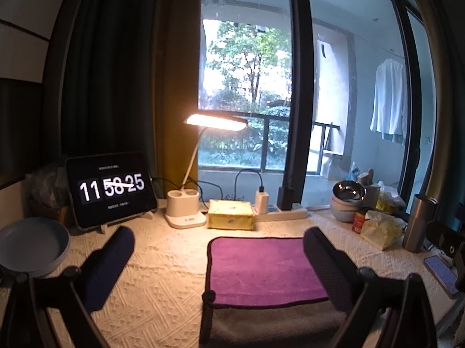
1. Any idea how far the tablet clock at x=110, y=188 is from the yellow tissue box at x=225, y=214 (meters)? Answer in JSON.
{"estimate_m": 0.301}
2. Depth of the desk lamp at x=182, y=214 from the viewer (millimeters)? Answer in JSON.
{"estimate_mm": 539}
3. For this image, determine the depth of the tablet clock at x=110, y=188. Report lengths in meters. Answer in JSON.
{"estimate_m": 0.473}
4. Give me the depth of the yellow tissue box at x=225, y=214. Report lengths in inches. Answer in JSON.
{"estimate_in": 19.8}
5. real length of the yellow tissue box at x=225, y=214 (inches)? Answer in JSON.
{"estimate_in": 4.7}
